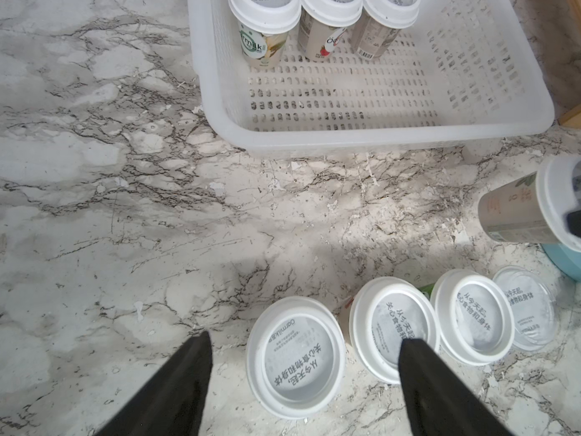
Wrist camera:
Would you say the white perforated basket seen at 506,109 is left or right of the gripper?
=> Right.
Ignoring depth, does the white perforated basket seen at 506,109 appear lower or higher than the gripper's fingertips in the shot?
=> Higher.
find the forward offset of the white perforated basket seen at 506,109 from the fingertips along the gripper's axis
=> ~9.7 in.
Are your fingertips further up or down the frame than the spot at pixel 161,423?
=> Up.
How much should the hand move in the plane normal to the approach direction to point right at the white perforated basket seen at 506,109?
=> 8.6 in to the right, 1.0 in up.
